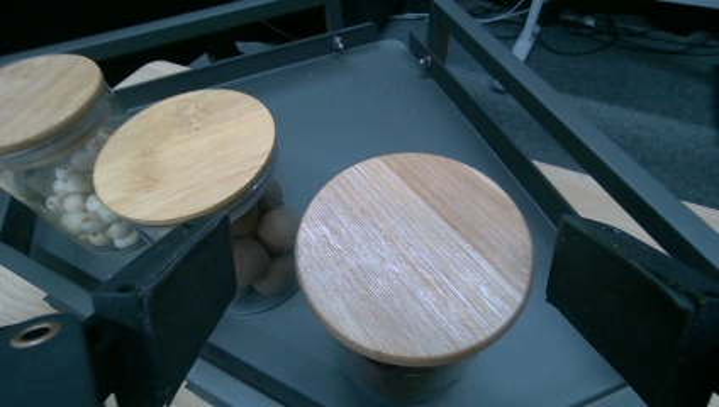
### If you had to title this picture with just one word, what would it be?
Jars

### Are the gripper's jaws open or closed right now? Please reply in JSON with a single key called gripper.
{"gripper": "open"}

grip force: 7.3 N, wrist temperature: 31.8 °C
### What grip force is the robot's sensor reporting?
7.3 N

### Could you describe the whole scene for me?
Three clear containers with round wooden lids stand on a dark grey metal tray with raised rails. One holds small whitish pieces and another holds brown balls, while the black jaws of a gripper reach in from the bottom of the view. Beyond the tray there is dark carpet with some cables lying on it.

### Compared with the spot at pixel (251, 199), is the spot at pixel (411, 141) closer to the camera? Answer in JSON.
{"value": false}

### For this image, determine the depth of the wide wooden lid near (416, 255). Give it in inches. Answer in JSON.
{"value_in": 4}

